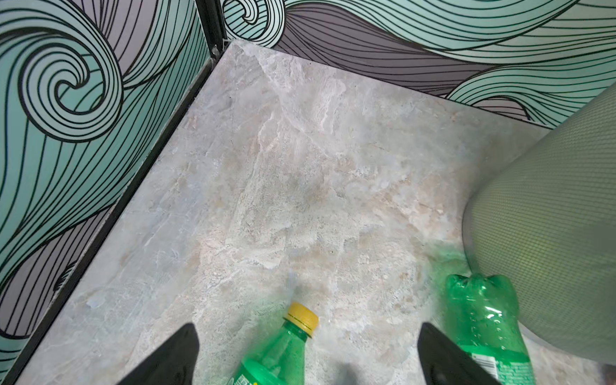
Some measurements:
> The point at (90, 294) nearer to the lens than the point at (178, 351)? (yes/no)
No.
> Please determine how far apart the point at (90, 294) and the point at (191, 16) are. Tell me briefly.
That's roughly 40 centimetres.
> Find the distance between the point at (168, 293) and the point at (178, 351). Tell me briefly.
About 21 centimetres.
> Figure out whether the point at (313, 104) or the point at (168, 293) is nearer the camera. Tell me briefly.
The point at (168, 293) sits closer.
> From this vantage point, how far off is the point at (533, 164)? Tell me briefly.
I'd say 24 centimetres.
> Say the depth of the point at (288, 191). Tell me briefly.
Its depth is about 32 centimetres.
